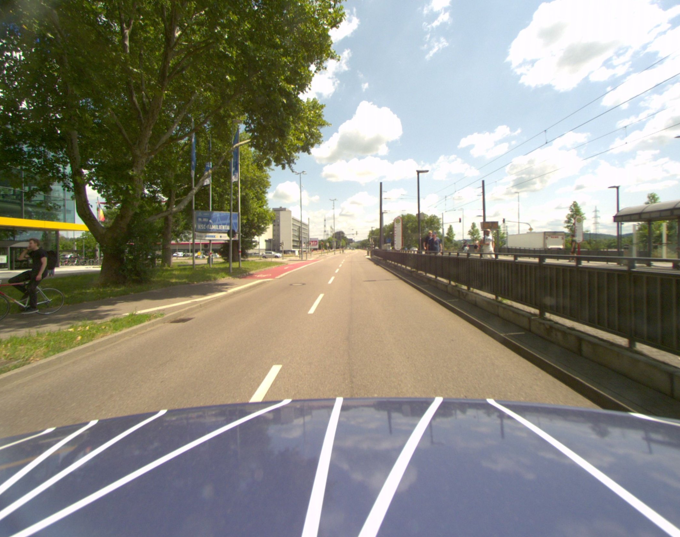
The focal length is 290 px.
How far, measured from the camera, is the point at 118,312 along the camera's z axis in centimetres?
799

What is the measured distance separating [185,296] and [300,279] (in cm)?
695

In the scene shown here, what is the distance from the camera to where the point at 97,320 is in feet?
23.8

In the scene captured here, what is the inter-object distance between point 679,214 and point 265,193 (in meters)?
39.1

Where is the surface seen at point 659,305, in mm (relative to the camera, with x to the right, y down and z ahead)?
(2932, 333, 2729)

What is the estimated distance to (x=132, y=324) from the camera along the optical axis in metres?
6.66

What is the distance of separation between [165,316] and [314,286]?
661 centimetres

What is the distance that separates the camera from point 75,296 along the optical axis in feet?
33.4

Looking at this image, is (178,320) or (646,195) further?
(646,195)

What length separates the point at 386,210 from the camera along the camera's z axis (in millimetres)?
33396

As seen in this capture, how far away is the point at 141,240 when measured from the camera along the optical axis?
11993 mm

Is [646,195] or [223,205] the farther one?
[646,195]

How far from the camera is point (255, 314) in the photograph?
7789 mm

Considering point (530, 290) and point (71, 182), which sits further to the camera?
point (71, 182)

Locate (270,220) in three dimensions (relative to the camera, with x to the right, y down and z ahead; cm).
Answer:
(-957, -658, 3974)

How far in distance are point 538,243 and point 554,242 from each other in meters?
2.24

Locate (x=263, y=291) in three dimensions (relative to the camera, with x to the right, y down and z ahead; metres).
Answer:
(-3.17, 0.93, 12.18)

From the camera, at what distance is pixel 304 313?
777cm

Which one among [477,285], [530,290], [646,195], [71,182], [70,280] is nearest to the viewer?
[530,290]

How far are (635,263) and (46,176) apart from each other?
28.1 m

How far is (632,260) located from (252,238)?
36.0 meters

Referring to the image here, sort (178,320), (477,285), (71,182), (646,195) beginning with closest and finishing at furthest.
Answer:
1. (477,285)
2. (178,320)
3. (71,182)
4. (646,195)

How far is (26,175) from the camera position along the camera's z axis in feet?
35.9
